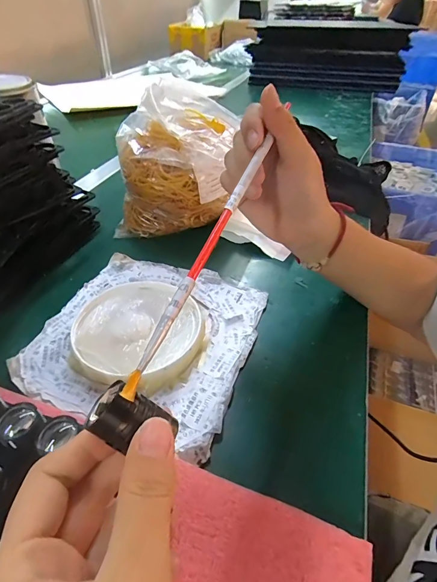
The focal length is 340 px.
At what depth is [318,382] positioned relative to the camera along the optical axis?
30.6 centimetres

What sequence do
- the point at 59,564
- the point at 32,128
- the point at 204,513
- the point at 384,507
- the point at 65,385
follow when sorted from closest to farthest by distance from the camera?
the point at 59,564 → the point at 204,513 → the point at 65,385 → the point at 32,128 → the point at 384,507

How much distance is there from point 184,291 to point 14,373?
21.3cm

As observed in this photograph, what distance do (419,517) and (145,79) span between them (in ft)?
4.51

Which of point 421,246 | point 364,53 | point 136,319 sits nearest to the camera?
point 136,319

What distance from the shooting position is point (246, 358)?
317mm

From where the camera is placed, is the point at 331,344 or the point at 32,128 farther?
the point at 32,128

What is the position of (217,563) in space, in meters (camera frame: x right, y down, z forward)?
(-0.001, 0.159, 0.199)

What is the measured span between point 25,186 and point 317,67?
110.7 cm

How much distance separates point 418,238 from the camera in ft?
4.23

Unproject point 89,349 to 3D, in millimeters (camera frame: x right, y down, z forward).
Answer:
(-115, 52, 306)

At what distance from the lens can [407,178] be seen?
4.675ft

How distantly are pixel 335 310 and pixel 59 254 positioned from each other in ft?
1.09

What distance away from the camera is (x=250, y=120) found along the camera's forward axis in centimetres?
23.5

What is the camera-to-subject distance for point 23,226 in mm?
374

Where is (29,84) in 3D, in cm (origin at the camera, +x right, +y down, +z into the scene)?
(-27.3, -29.8, 49.3)

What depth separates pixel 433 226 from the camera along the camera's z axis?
4.101 feet

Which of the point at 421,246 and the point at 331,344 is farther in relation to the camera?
the point at 421,246

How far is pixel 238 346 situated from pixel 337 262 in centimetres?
13.0

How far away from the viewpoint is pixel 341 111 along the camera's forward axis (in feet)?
3.09

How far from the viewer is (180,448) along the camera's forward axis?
251mm

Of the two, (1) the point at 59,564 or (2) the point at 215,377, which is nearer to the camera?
(1) the point at 59,564

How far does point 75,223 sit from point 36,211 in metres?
0.07
